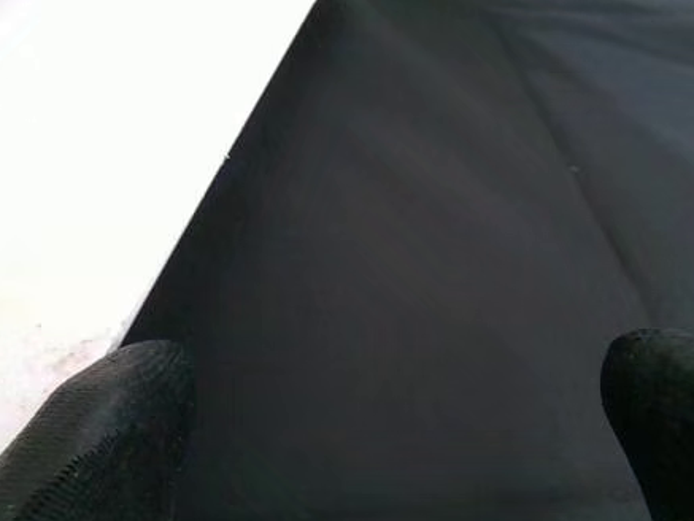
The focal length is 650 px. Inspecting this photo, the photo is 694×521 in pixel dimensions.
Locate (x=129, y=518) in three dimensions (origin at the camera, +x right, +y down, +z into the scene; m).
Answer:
(-0.025, 0.029, 0.072)

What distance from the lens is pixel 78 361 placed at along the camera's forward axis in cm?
11.2

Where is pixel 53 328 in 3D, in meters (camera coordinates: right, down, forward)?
(-0.054, 0.013, 0.118)

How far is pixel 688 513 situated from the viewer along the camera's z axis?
7.6cm

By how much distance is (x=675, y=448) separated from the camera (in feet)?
0.258

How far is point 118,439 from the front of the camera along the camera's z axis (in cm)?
7.0

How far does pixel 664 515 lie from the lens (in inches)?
3.17

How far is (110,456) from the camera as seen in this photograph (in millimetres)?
68

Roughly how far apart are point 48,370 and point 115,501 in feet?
0.172

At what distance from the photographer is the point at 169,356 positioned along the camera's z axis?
8.7 cm

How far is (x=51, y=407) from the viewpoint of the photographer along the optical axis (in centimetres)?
7.2

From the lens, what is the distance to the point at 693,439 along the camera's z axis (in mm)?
75

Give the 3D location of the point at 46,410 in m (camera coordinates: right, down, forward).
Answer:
(-0.034, 0.017, 0.072)
